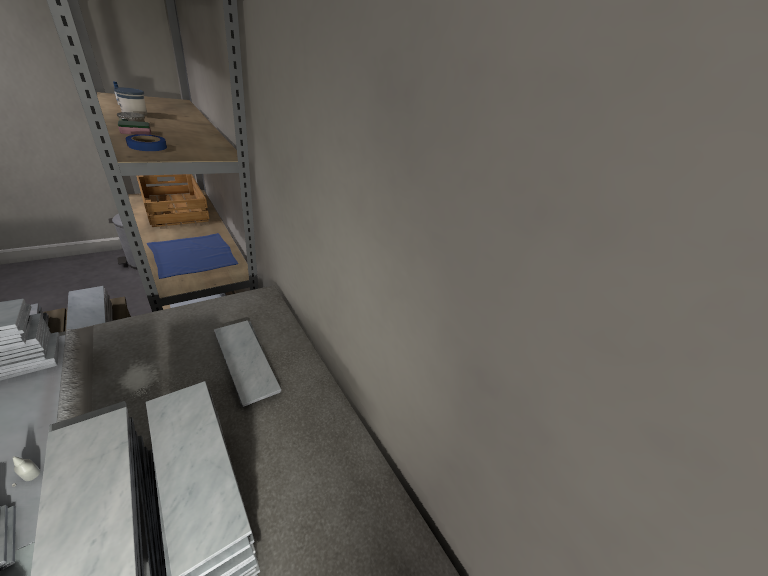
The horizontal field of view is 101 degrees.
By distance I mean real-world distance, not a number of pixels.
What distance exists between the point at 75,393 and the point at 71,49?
0.854 m

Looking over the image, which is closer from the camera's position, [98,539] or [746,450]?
[746,450]

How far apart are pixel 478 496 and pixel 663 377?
15.69 inches

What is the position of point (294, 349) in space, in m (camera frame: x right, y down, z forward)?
(-0.287, 0.197, 1.018)

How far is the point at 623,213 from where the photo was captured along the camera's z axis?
0.297 m

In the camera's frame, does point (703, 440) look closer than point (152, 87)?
Yes

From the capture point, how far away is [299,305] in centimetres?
112.8

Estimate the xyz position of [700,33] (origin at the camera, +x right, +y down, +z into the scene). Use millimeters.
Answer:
(233, -188, 234)

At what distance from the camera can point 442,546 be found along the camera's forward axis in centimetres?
70.2

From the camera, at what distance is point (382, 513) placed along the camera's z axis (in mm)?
696

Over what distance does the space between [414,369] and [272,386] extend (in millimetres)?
454

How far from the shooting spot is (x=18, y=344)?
0.755 meters

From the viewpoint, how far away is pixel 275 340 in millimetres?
1035

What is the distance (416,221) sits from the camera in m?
0.531

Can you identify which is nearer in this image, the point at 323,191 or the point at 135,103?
the point at 323,191

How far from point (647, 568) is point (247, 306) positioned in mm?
1135

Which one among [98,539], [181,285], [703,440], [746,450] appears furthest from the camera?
[181,285]

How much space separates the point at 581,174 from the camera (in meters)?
0.317

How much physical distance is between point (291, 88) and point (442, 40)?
52.1 cm

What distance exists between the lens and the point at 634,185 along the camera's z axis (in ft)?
0.936

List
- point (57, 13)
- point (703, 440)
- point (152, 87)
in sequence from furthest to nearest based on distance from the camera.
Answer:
point (152, 87) → point (57, 13) → point (703, 440)

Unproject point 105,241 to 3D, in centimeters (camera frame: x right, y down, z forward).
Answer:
(-210.5, -35.2, 239.9)

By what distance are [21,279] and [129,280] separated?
59.3cm
